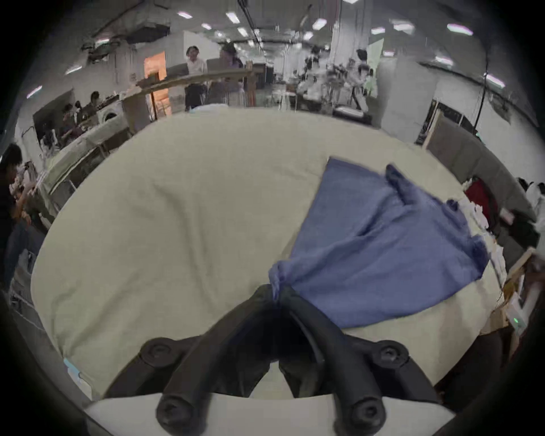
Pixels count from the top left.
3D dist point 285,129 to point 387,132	314.7 cm
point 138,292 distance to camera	14.8 cm
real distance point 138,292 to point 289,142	50.2 cm
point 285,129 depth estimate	54.0 cm
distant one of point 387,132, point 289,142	Point 387,132
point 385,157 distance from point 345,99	335.7 cm
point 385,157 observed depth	48.7 cm
